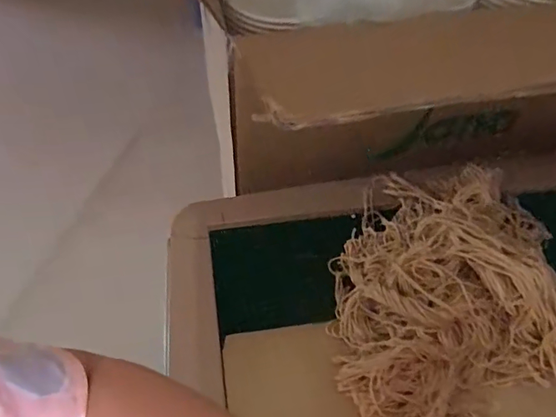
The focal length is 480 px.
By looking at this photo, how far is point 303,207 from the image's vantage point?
1.900ft

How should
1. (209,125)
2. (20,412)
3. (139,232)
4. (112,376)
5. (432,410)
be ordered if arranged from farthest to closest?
(139,232), (209,125), (432,410), (112,376), (20,412)

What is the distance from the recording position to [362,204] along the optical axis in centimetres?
57.9

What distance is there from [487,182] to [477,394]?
0.232 meters

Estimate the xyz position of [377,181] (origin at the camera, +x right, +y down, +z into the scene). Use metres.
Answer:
(0.119, -0.031, 0.584)

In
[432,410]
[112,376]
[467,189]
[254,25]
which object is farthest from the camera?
[254,25]

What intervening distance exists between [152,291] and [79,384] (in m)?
1.481

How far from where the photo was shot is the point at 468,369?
1.500ft

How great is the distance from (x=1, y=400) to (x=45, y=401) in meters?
0.031

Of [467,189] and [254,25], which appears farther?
[254,25]

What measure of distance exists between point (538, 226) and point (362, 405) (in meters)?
0.297

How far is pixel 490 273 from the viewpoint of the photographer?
1.439ft

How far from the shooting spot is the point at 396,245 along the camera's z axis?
1.639 ft

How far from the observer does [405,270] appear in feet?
1.500

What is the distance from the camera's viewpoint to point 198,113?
123.2 centimetres

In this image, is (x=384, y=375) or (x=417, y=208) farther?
(x=417, y=208)

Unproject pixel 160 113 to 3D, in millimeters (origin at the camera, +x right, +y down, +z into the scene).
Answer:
(-302, -242, 1250)

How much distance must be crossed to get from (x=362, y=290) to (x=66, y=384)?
0.286 meters

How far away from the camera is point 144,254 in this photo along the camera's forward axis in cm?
164.0

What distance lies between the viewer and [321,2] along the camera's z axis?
54.3cm

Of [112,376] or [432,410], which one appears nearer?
[112,376]

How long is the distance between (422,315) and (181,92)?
0.895 meters

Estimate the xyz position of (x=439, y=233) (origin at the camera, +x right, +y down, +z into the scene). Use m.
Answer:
(0.157, 0.026, 0.474)
